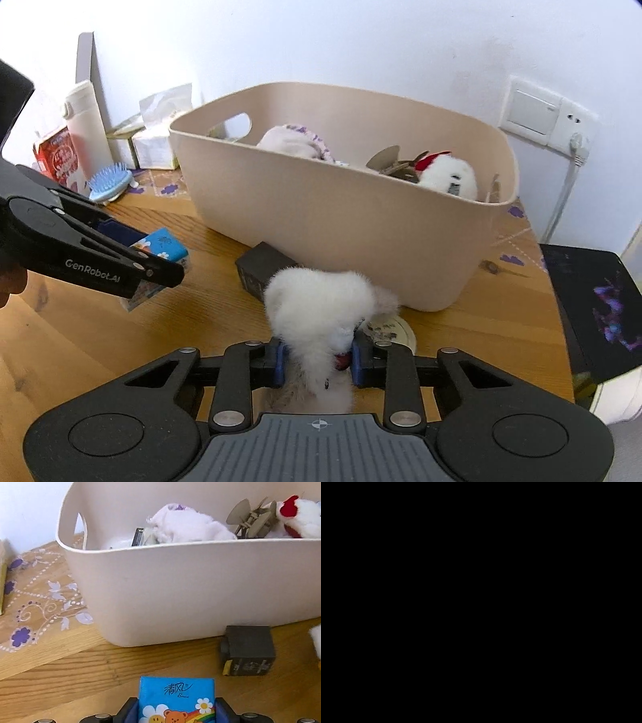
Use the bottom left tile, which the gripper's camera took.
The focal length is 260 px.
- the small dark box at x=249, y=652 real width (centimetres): 4.6
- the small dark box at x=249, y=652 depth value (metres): 0.204
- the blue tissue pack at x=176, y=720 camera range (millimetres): 130
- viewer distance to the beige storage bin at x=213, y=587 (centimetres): 17.4
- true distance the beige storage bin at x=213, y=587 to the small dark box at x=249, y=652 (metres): 0.064
